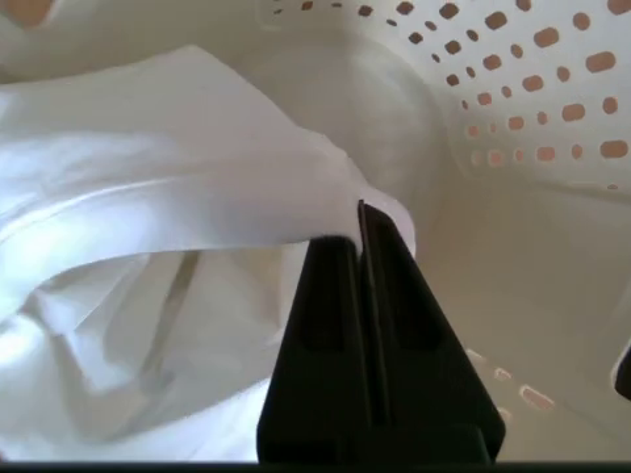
> What's the 3D distance the spot at pixel (497, 146) to the spot at pixel (362, 239)?
41.0 centimeters
> Find the depth of the spot at pixel (544, 185).
40.4 centimeters
> Quick one: depth of the spot at pixel (622, 396)?
27.5 centimeters
> I'm trying to figure out if the spot at pixel (362, 239) or the spot at pixel (497, 146) is closer to the camera. Which?
The spot at pixel (362, 239)
> Give me the depth of the spot at pixel (28, 116).
16.1 centimeters
> Give me the depth of the spot at pixel (45, 216).
13.9 centimeters
> What depth would a depth sensor at the camera report for the spot at pixel (527, 288)?
37.2 centimeters
